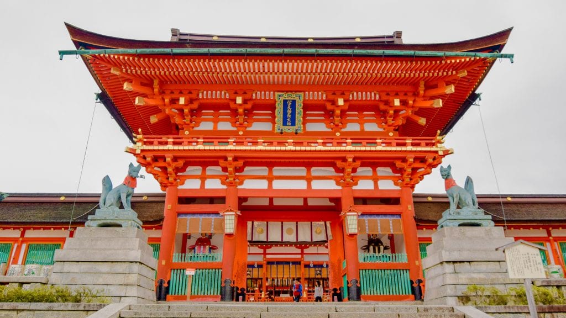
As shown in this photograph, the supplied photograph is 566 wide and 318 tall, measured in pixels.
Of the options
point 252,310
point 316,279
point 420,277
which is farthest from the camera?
point 316,279

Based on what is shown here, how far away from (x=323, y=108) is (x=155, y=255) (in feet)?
28.6

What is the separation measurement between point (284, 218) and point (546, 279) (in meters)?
9.15

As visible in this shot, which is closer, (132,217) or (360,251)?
(132,217)

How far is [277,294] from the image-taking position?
62.6 feet

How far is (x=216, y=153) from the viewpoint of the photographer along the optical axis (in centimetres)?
1319

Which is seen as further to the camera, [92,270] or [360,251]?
[360,251]

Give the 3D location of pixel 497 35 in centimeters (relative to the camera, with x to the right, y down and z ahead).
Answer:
(710, -409, 1287)

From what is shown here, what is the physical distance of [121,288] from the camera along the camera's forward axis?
881 centimetres

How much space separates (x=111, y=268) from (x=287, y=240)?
8.30 metres

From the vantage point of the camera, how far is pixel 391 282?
12.7 metres

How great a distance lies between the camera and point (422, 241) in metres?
15.3

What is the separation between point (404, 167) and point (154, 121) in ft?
30.9

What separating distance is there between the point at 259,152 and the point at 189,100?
3.50m

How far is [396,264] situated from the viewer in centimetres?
1284

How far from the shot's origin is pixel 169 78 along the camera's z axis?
13.7 meters

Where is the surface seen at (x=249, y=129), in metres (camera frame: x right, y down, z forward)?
(-1.30, -1.13, 14.83)

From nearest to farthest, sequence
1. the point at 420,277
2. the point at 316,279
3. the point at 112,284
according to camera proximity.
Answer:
the point at 112,284 < the point at 420,277 < the point at 316,279

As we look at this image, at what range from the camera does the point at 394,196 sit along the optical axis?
13875 millimetres

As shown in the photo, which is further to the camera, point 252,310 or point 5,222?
point 5,222

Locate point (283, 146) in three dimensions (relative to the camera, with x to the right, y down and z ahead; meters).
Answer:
(0.03, -0.44, 13.32)

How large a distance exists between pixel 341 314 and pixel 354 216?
6257 millimetres

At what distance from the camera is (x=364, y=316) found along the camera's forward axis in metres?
7.03
